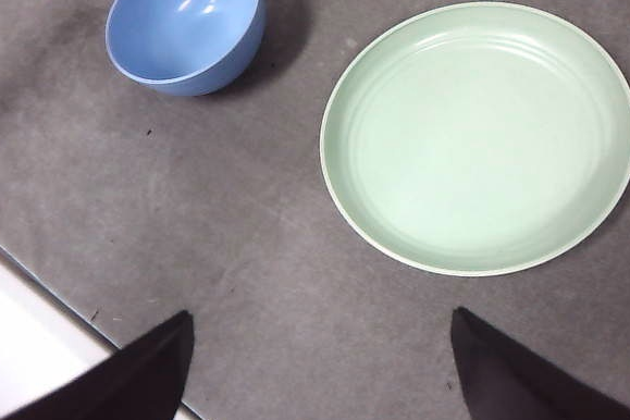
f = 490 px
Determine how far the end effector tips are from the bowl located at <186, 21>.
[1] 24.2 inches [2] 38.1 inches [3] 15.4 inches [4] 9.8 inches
[3] 15.4 inches
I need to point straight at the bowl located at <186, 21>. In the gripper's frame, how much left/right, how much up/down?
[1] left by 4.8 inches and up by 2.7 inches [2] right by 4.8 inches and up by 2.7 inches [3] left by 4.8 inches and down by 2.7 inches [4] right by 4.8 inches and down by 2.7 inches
[1] left by 4.8 inches and up by 2.7 inches
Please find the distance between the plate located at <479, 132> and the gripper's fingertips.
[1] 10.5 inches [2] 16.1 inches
[1] 10.5 inches
